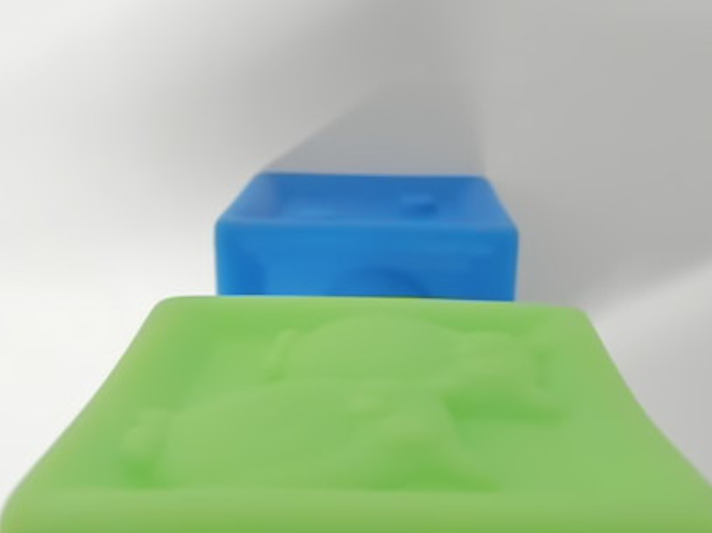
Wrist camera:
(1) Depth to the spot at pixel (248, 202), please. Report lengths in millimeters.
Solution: 180
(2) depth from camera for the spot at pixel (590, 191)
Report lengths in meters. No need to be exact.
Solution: 0.21
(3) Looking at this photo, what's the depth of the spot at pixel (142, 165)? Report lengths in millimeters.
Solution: 211
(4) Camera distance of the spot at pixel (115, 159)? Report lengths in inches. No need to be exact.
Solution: 8
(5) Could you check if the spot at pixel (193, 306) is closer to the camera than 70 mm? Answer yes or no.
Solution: no
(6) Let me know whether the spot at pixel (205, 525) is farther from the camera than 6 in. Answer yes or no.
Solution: no
